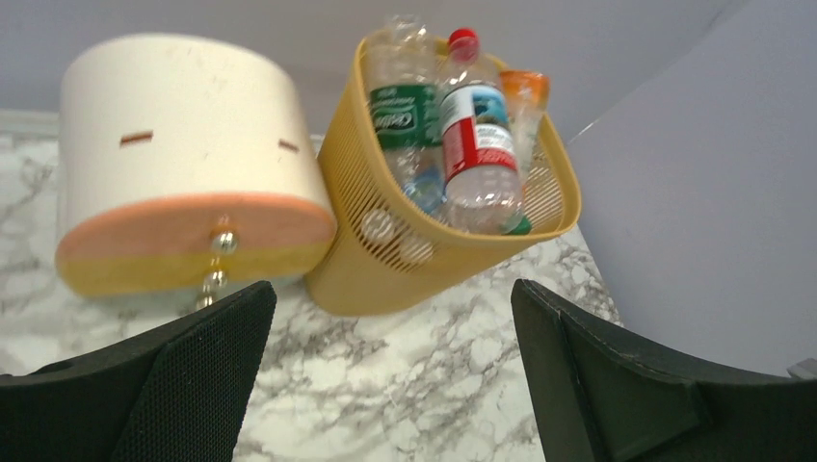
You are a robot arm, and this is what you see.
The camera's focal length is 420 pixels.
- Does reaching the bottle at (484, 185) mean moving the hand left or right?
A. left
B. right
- B.
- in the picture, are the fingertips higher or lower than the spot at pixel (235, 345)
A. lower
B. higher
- B.
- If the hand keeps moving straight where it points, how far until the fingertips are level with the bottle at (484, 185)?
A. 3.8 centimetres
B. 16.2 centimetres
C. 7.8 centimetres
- B.
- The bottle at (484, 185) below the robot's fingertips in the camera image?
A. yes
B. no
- B.
